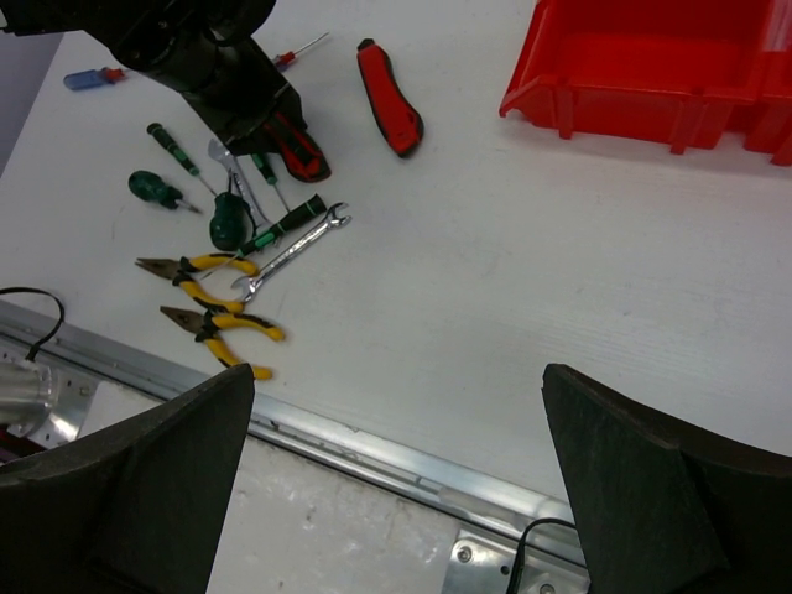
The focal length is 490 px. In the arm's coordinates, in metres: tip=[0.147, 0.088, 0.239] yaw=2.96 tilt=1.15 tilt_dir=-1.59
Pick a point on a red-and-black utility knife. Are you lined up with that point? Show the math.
Red-and-black utility knife: pixel (400, 123)
Spot straight below the gripper: (509, 414)
Error right in the picture ≈ -0.078 m
Error up in the picture ≈ 0.267 m
Picture right, in the arm's axes = (cos(yaw), sin(yaw)) = (cos(2.96), sin(2.96)) = (-0.984, 0.181)
Picture up, in the arm's axes = (-sin(yaw), cos(yaw)) = (-0.181, -0.984)
Move = error right × picture right + error up × picture up = -0.078 × (-0.984, 0.181) + 0.267 × (-0.181, -0.984) = (0.028, -0.277) m
New position = tip + move = (0.147, 0.088) + (0.028, -0.277) = (0.175, -0.189) m
Distance to move = √(0.028² + (-0.277)²) = 0.278 m
Lined up (within 0.02 m)? 0.278 ≥ 0.02, so no
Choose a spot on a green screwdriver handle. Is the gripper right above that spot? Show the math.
Green screwdriver handle: pixel (314, 207)
Spot straight below the gripper: (509, 414)
Error right in the picture ≈ -0.169 m
Error up in the picture ≈ 0.201 m
Picture right, in the arm's axes = (cos(yaw), sin(yaw)) = (cos(2.96), sin(2.96)) = (-0.984, 0.181)
Picture up, in the arm's axes = (-sin(yaw), cos(yaw)) = (-0.181, -0.984)
Move = error right × picture right + error up × picture up = -0.169 × (-0.984, 0.181) + 0.201 × (-0.181, -0.984) = (0.130, -0.228) m
New position = tip + move = (0.147, 0.088) + (0.130, -0.228) = (0.277, -0.140) m
Distance to move = √(0.130² + (-0.228)²) = 0.262 m
Lined up (within 0.02 m)? 0.262 ≥ 0.02, so no
